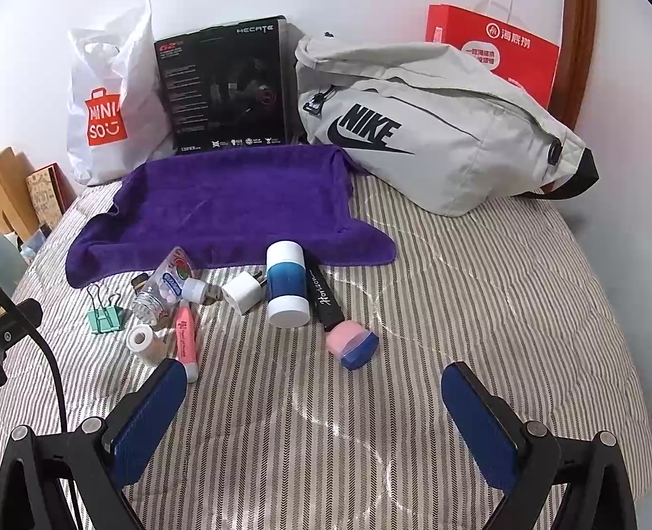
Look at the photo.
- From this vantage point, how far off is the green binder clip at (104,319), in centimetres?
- 25.1 cm
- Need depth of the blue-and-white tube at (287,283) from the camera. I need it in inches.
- 10.1 in
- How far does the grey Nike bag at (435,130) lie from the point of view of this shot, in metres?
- 0.307 m
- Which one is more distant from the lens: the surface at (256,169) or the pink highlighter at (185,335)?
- the surface at (256,169)
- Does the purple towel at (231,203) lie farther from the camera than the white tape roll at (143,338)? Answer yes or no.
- yes
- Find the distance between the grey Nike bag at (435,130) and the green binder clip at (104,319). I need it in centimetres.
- 42.4 cm
